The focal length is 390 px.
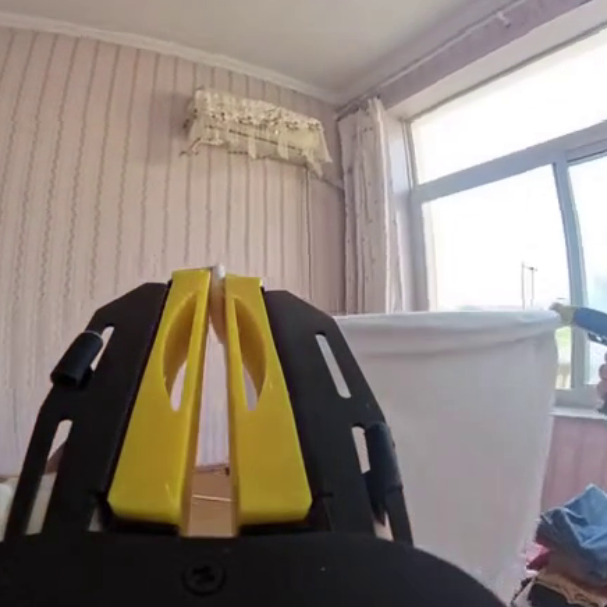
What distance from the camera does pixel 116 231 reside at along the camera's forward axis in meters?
1.945

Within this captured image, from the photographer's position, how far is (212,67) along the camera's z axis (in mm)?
2303

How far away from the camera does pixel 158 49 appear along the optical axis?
2.070 meters

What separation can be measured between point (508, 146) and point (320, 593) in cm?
286.6

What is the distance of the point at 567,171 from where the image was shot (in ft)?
6.574

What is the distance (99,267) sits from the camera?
1.892 meters

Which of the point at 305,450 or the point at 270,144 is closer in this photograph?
the point at 305,450

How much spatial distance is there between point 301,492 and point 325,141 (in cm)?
276.8

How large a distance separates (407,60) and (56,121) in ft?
7.668

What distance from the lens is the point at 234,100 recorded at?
7.144 ft

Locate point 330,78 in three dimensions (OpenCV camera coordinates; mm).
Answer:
(265, -1678, 2695)

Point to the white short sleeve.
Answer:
(460, 422)

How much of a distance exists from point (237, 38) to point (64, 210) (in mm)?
1545

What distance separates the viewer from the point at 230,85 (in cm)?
237.8

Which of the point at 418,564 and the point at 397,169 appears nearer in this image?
the point at 418,564

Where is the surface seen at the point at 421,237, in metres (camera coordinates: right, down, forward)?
(0.852, -0.456, 2.766)

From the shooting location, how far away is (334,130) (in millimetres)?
2869

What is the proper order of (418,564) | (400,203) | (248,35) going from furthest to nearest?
(400,203) → (248,35) → (418,564)
